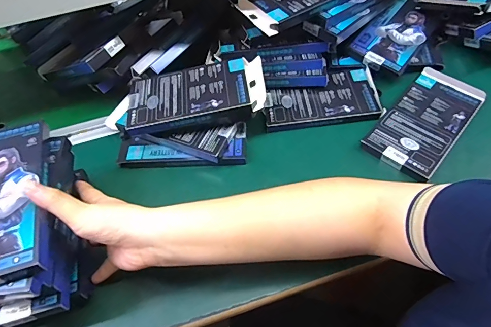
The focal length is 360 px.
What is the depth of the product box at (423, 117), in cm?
50.2
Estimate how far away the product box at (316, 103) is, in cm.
54.5
